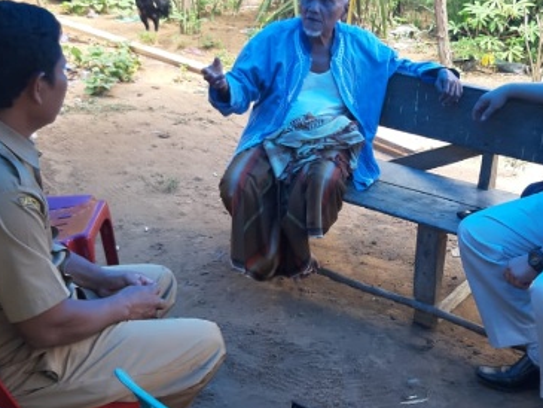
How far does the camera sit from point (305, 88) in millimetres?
3859

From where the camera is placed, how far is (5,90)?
2045 millimetres

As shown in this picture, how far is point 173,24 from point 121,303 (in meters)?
8.00

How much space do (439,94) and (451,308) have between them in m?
1.04

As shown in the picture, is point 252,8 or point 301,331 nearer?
point 301,331

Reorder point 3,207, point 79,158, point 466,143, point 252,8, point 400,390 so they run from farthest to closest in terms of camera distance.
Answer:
point 252,8
point 79,158
point 466,143
point 400,390
point 3,207

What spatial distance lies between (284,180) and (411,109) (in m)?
0.79

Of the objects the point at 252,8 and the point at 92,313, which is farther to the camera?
the point at 252,8

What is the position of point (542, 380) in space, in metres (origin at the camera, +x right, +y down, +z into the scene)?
(0.99, 0.64, 2.80)

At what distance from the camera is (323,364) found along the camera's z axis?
3305mm

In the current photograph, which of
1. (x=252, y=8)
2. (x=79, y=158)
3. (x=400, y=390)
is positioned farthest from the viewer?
(x=252, y=8)

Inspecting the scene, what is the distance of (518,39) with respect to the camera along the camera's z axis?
8.93 metres

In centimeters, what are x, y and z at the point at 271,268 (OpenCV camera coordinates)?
(0, 32, 382)

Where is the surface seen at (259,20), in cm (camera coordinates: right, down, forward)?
(-14, -225, 953)

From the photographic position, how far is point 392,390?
311cm

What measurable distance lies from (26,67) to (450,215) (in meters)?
2.05

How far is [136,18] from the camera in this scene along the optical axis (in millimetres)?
10133

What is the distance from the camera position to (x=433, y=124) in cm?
388

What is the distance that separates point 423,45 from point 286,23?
18.2 feet

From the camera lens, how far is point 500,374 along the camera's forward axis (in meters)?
3.11

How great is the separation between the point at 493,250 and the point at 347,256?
1280 millimetres

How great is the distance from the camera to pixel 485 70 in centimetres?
869

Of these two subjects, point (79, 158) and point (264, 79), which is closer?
point (264, 79)
